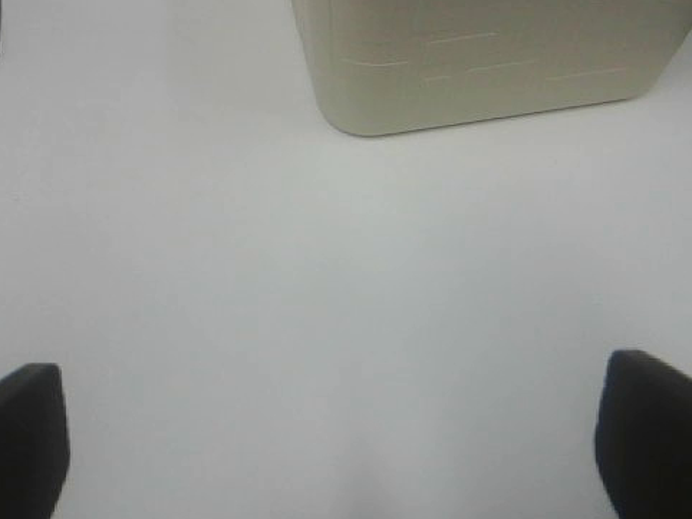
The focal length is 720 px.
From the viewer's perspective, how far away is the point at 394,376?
1.146 feet

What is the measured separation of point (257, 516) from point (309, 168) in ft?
0.627

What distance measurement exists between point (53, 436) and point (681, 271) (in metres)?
0.348

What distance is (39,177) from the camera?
0.406 meters

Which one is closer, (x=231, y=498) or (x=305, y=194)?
(x=231, y=498)

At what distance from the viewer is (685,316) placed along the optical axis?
37.0 cm

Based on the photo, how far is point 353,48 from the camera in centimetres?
35.3

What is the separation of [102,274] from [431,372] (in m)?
0.176

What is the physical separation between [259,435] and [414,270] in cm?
11.6

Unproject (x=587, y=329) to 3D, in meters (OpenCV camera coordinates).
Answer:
(0.120, 0.034, 0.365)

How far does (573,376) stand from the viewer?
0.352m

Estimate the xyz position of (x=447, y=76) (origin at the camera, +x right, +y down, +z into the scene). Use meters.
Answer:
(0.054, -0.098, 0.381)

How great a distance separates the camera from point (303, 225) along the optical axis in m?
0.392

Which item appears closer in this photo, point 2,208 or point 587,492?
point 587,492

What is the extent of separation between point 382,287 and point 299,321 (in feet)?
0.154

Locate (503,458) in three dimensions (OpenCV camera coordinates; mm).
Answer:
(70, 89, 331)

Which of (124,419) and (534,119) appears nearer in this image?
(124,419)

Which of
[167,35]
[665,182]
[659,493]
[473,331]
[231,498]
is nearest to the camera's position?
[659,493]

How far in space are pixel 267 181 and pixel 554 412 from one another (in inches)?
7.65

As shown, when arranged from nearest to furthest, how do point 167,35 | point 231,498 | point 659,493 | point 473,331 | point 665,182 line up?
point 659,493 < point 231,498 < point 473,331 < point 665,182 < point 167,35

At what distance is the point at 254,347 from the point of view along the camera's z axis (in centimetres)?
35.5

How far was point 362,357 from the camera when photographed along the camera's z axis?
1.161 ft

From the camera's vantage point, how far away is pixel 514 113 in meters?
0.425
